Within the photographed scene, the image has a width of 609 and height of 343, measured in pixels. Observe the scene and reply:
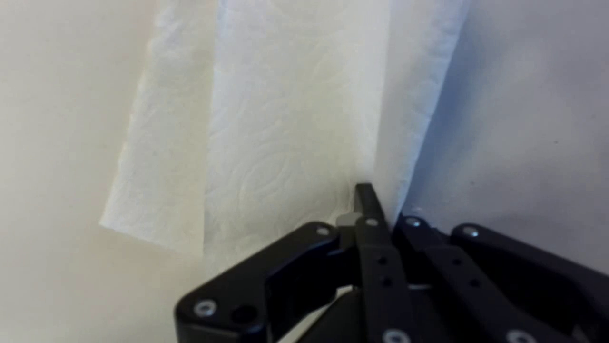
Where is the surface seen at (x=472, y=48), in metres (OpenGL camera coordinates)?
(0.070, 0.052, -0.147)

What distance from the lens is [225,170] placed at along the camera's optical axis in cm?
17.6

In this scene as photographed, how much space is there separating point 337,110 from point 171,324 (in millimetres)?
114

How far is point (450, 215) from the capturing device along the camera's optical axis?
0.170 metres

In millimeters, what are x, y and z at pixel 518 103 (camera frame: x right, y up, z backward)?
(92, 30, -152)

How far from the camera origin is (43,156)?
187mm

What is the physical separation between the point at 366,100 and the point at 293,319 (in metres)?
0.097

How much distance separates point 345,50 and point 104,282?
0.620 feet

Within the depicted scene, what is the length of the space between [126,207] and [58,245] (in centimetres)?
5.4

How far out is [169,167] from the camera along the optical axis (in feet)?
0.598

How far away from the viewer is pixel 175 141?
0.585 ft

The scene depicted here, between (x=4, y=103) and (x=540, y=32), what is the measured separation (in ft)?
0.840

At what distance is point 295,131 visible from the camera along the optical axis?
168 mm

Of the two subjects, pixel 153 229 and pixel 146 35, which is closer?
pixel 146 35

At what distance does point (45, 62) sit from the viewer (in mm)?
172

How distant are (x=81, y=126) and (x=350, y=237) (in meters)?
0.150

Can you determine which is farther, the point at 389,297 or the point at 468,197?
the point at 468,197

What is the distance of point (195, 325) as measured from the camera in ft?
0.262

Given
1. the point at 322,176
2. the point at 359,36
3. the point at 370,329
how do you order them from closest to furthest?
the point at 370,329
the point at 359,36
the point at 322,176

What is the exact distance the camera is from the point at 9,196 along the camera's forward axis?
7.76 inches

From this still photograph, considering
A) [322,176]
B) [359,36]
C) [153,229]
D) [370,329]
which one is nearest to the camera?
[370,329]

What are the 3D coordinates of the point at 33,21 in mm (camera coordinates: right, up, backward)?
(-131, 72, -167)

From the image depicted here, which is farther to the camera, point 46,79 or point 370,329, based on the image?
point 46,79
